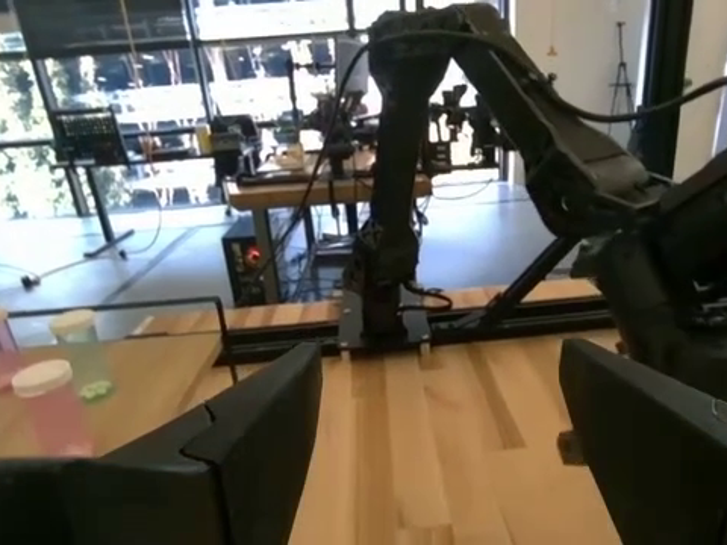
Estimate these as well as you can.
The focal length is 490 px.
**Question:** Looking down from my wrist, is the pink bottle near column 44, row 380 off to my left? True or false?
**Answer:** true

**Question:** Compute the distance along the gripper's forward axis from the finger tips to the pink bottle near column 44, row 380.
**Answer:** ~12.7 cm

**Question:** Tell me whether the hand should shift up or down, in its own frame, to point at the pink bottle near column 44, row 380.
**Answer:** down

